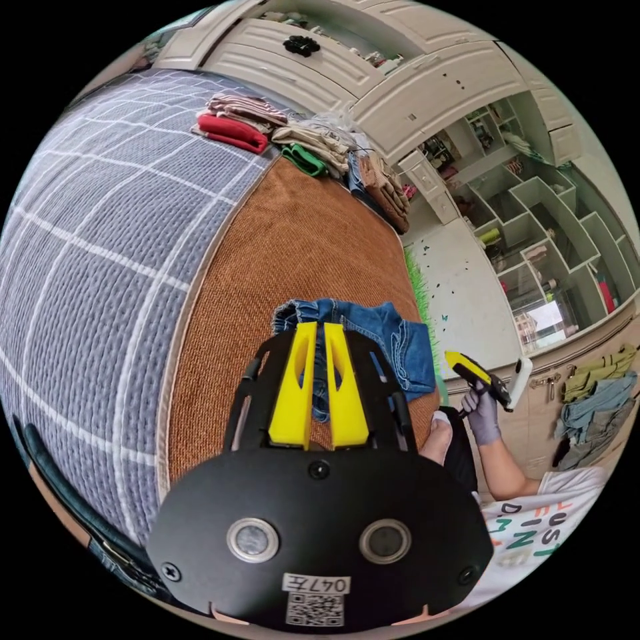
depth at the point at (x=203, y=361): 207 mm
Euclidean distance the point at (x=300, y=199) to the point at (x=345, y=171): 390 mm
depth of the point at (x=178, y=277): 212 mm
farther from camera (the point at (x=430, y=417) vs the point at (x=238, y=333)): the point at (x=430, y=417)
